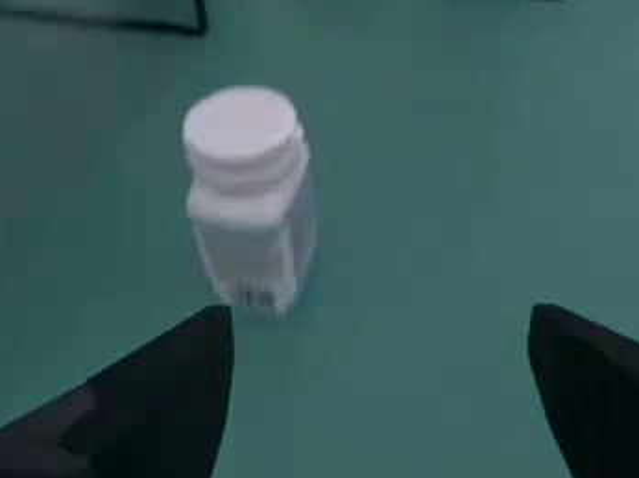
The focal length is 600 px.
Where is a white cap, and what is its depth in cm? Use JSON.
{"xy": [241, 128], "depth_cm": 20.1}
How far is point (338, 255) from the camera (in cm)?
26.9
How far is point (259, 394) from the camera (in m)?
0.23
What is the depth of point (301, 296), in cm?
25.4
